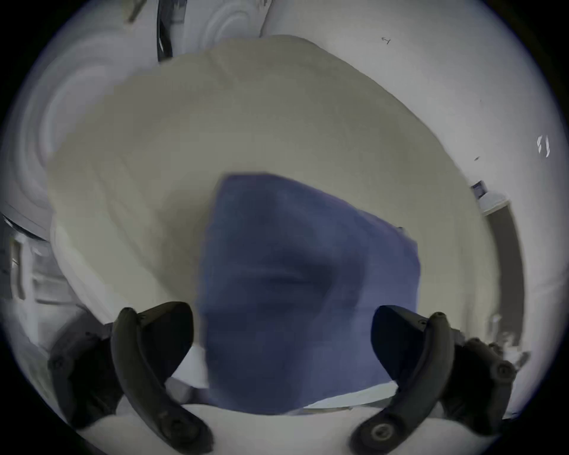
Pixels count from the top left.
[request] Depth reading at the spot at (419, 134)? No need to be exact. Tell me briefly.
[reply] It's about 49 cm away.
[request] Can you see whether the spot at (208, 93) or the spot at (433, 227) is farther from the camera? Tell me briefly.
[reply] That would be the spot at (433, 227).
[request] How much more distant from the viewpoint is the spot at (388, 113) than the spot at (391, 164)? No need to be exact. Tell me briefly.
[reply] 13 cm farther.
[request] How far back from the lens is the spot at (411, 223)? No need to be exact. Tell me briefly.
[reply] I'd estimate 26 cm.
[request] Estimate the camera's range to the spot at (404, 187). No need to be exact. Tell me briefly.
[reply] It's 27 cm away.
